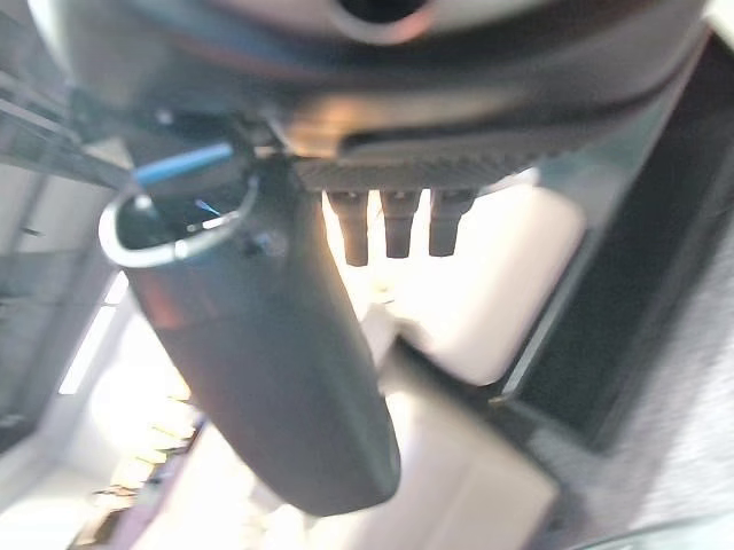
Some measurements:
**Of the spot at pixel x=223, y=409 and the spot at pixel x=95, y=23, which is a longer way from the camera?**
The spot at pixel x=223, y=409

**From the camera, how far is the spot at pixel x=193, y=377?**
6.2 centimeters

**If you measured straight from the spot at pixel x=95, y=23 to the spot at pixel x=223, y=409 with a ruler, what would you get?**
5.9 centimeters

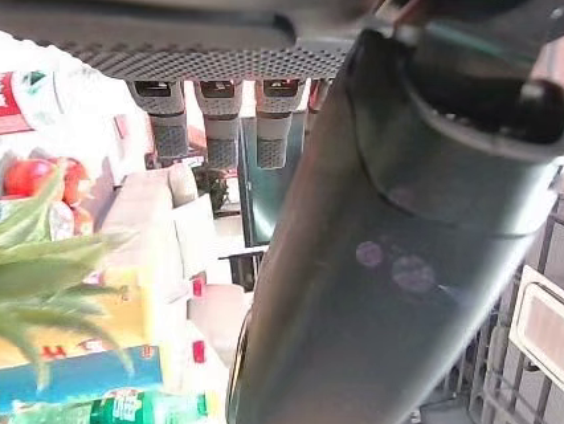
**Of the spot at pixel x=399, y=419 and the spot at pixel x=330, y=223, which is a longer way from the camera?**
The spot at pixel x=399, y=419

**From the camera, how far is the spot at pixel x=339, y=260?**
6.3 centimeters

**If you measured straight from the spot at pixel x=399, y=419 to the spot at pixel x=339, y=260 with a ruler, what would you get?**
4.5 centimeters

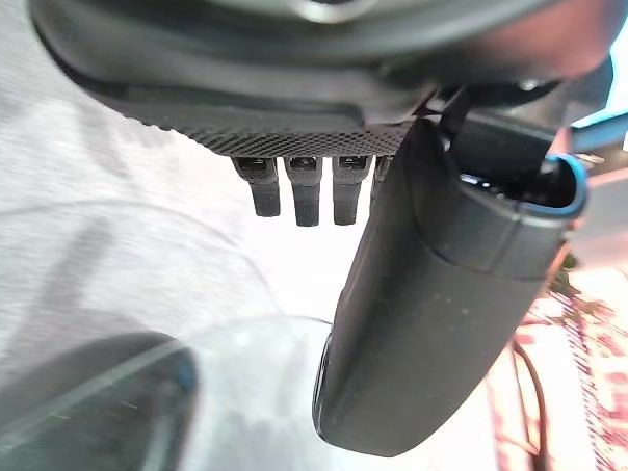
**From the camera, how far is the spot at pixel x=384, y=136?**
8.9 centimeters

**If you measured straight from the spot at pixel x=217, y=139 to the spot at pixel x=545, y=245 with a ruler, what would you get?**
8.4 centimeters

